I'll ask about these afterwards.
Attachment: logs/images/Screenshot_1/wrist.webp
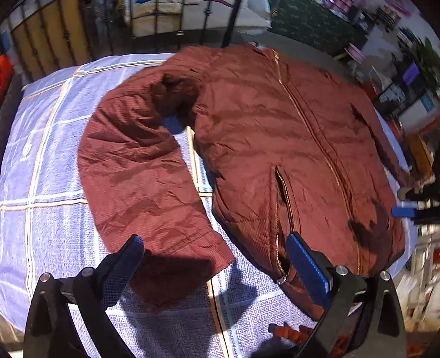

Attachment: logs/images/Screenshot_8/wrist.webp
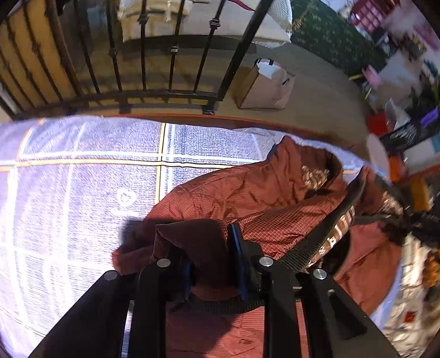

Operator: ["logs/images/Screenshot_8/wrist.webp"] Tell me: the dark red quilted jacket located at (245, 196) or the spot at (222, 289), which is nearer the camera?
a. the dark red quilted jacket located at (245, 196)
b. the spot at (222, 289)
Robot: b
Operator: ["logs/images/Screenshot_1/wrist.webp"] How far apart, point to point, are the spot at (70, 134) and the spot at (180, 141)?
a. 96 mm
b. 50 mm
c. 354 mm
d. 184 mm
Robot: d
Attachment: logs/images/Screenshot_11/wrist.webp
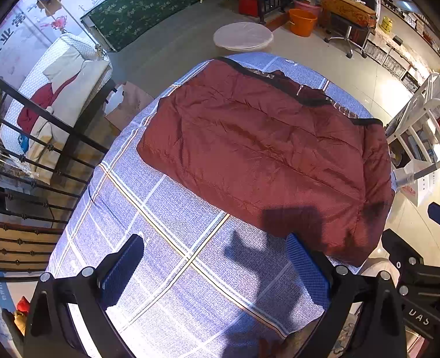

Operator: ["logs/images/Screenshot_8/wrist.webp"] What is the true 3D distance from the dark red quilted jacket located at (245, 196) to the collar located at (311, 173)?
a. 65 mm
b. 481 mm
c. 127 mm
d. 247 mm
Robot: c
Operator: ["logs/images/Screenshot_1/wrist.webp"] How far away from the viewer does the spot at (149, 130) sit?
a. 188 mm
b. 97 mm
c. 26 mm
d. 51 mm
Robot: a
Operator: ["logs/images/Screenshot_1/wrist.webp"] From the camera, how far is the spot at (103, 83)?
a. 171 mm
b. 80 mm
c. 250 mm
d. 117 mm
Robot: c
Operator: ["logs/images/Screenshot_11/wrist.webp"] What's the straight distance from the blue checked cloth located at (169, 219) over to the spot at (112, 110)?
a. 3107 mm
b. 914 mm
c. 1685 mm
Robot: b
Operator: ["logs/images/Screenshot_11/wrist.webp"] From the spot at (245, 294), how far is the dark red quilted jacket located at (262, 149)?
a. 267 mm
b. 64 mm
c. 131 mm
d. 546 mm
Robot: a
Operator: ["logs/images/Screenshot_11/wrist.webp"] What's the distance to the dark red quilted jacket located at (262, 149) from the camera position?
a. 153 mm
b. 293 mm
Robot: b
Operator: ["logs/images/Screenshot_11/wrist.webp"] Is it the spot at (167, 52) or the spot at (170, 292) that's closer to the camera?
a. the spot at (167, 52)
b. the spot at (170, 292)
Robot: b
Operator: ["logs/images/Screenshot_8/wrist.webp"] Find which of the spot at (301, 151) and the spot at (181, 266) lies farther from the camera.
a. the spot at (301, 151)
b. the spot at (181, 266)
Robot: a
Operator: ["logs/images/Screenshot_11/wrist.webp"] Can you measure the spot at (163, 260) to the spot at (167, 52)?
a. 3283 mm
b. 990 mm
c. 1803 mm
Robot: c
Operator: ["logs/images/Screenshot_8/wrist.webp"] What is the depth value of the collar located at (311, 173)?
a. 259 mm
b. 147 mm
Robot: a
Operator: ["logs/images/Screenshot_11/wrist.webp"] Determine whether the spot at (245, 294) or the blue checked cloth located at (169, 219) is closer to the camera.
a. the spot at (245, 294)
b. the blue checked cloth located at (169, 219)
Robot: a
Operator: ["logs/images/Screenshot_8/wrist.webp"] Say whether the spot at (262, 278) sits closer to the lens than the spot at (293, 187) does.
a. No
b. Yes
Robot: b
